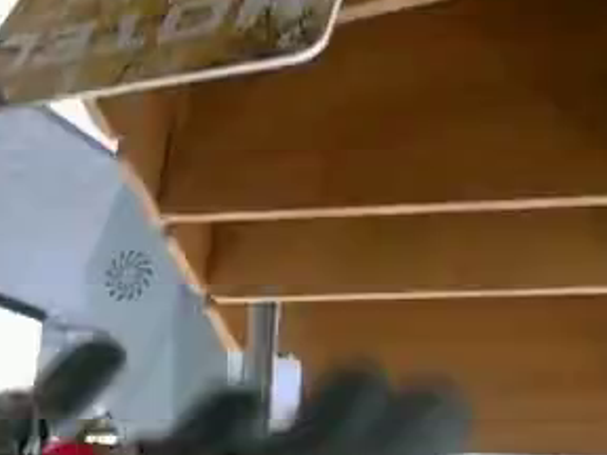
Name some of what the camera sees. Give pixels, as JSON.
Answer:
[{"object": "box", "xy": [599, 260]}]

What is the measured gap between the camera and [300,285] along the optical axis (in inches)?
8.92

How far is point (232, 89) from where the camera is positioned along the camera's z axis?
0.22m

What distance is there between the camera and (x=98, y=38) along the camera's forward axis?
12.0cm

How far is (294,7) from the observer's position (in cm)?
10.7
